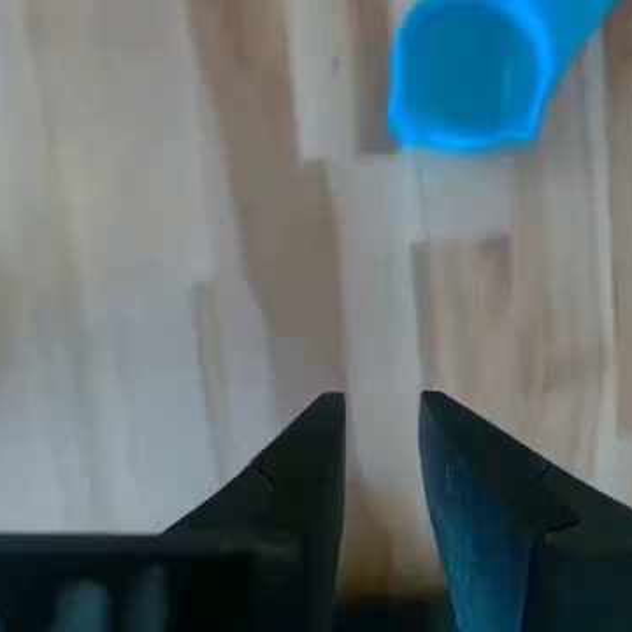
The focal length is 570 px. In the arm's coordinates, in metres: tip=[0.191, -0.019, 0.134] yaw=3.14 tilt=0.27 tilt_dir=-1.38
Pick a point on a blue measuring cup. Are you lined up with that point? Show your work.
Blue measuring cup: pixel (485, 51)
Spot straight below the gripper: (377, 336)
Gap right in the picture ~ 0.042 m
Gap up in the picture ~ 0.114 m
Picture right, in the arm's axes = (cos(yaw), sin(yaw)) = (cos(3.14), sin(3.14)) = (-1.000, 0.002)
Picture up, in the arm's axes = (-sin(yaw), cos(yaw)) = (-0.002, -1.000)
Move = gap right * picture right + gap up * picture up = 0.042 * (-1.000, 0.002) + 0.114 * (-0.002, -1.000) = (-0.042, -0.114) m
New position = tip + move = (0.191, -0.019) + (-0.042, -0.114) = (0.149, -0.133) m
Length of the move = sqrt((-0.042)**2 + (-0.114)**2) = 0.121 m
Lined up (within 0.02 m)? 0.121 >= 0.02, so no
